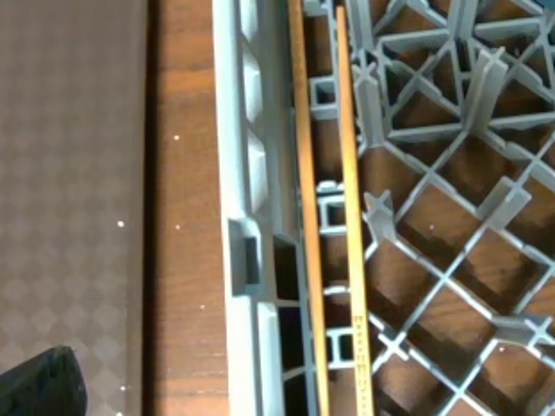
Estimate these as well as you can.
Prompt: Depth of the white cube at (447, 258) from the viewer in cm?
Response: no white cube in this image

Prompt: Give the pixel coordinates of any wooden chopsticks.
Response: (354, 222)

